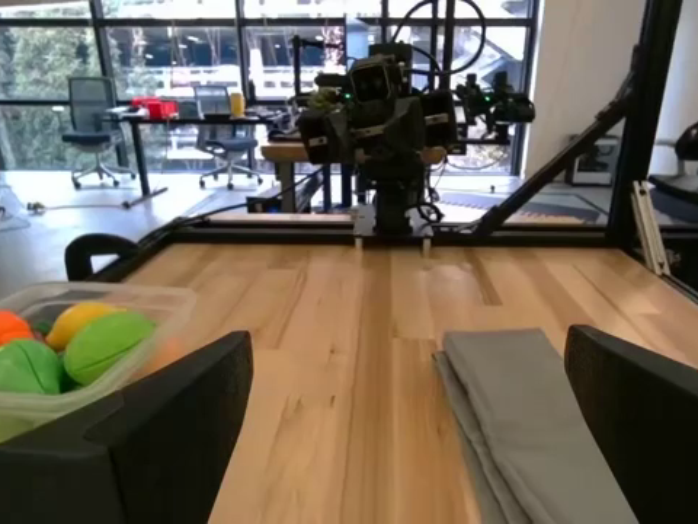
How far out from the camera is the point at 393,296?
1.887 ft

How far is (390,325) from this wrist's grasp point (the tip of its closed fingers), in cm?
40.2

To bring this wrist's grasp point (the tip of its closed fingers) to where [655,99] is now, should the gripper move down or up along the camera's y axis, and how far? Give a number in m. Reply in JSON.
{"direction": "up", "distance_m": 0.250}

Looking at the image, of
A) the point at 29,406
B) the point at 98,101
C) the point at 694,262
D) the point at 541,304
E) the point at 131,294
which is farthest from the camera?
the point at 98,101

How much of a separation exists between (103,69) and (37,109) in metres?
0.802

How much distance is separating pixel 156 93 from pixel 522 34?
3.495 metres

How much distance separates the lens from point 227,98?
4.458 m

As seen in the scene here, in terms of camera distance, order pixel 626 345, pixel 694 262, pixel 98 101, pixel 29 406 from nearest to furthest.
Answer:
pixel 626 345 < pixel 29 406 < pixel 694 262 < pixel 98 101

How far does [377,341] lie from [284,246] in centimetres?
32.3

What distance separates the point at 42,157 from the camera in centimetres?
475.2

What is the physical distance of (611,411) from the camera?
0.284ft

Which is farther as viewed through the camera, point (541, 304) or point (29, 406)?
point (541, 304)

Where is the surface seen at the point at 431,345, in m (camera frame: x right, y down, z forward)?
(0.082, 0.083, 0.466)

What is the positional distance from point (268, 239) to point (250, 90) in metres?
4.062

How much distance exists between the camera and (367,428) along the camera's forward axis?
356mm

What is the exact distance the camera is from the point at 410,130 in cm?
53.6

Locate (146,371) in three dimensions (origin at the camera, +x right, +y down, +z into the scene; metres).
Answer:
(-0.161, 0.087, 0.377)

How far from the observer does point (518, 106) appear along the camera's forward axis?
74.50 inches

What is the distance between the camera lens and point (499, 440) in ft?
1.033

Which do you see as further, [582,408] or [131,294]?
[131,294]

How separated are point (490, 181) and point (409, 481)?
4.214m

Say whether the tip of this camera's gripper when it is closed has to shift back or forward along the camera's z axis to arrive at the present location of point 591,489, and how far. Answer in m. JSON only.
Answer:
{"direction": "forward", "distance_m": 0.165}

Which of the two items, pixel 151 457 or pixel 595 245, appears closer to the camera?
pixel 151 457

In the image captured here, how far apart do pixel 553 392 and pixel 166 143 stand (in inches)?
187.60

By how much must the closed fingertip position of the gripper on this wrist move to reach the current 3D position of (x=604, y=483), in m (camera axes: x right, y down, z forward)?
(0.142, 0.115, 0.169)

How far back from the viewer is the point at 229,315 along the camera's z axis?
0.535 meters

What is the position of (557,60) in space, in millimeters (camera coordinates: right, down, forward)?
(1979, -1908, 4390)
